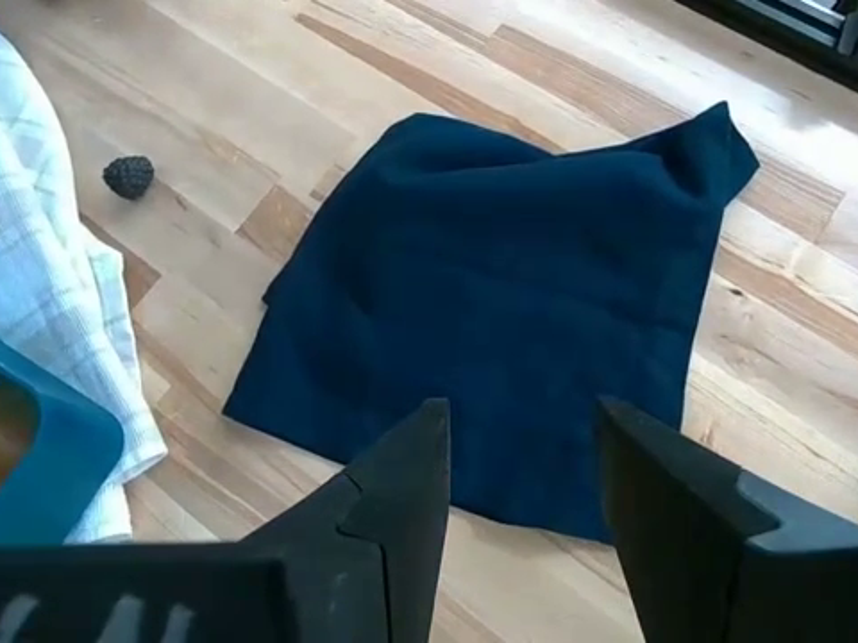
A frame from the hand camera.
The straight-line distance between the gripper tips and the navy cloth at <488, 286> is 20 cm.
